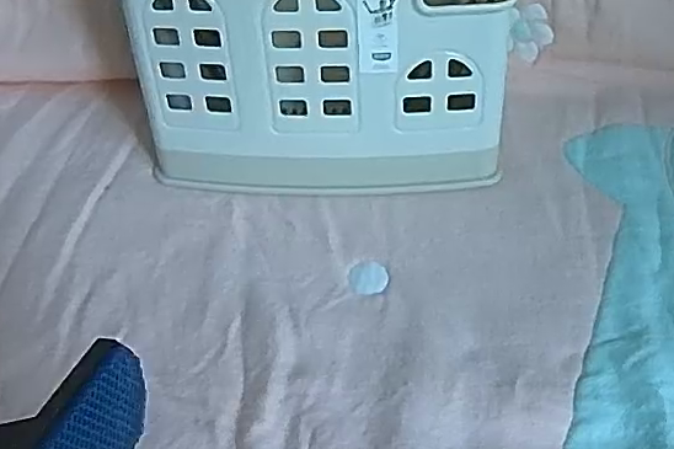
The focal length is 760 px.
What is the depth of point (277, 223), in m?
0.378
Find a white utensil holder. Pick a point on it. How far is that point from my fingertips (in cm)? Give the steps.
Where the fingertips would meet: pixel (448, 343), depth ≈ 12.9 cm
White utensil holder: pixel (292, 48), depth ≈ 35.2 cm
Ahead = object depth - fingertip depth = 35.2 - 12.9 = 22.3 cm
Right of the fingertips ≈ -7.2 cm
Down from the fingertips ≈ -7.7 cm
Total distance = sqrt(ahead^2 + right^2 + down^2) = sqrt(22.3^2 + (-7.2)^2 + (-7.7)^2) = 24.7 cm
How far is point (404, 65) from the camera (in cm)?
36.2
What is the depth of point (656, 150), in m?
0.438
